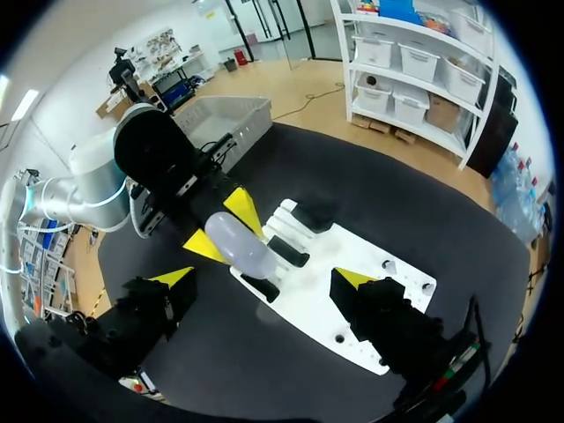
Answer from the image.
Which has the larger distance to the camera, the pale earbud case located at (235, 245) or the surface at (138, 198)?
surface at (138, 198)

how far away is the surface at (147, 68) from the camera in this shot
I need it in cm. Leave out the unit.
249.3

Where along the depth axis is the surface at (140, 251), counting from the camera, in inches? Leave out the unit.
14.2

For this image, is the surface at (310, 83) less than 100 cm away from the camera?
No.

